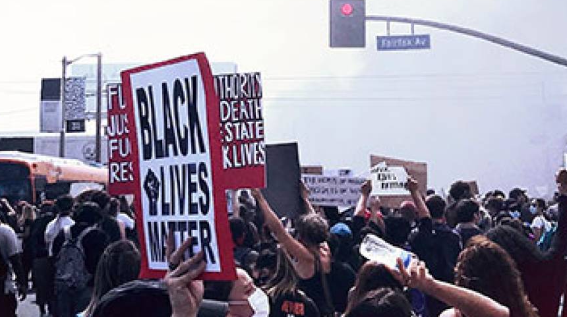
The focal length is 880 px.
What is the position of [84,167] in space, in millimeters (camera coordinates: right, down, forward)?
(-7967, 340, 34751)

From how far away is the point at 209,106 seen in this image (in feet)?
9.11

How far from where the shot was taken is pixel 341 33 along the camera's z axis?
18210 mm

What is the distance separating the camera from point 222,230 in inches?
104

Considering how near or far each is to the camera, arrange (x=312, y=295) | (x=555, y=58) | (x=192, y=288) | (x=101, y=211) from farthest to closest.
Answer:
1. (x=555, y=58)
2. (x=101, y=211)
3. (x=312, y=295)
4. (x=192, y=288)

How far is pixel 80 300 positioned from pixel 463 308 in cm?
672

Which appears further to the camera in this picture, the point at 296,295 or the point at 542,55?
the point at 542,55

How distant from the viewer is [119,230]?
9.68 m

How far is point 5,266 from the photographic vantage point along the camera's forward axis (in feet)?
22.7

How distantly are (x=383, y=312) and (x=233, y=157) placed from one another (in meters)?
4.40

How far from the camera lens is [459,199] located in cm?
932

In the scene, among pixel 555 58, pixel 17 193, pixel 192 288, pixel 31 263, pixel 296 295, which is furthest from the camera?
pixel 17 193

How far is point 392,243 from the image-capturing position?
28.8 feet

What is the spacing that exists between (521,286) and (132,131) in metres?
1.97

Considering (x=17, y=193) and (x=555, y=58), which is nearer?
(x=555, y=58)

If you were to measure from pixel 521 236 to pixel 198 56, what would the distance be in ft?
9.73

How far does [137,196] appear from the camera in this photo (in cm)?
307

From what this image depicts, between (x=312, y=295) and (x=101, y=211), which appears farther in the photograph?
(x=101, y=211)

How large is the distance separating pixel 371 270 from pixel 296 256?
1.38 metres

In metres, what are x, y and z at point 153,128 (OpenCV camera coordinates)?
(-0.45, -0.10, 3.03)

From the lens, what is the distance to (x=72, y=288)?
9316 mm

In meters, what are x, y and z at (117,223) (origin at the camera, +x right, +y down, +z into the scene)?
(-1.85, 0.73, 9.66)

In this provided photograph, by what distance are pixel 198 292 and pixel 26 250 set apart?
12988mm
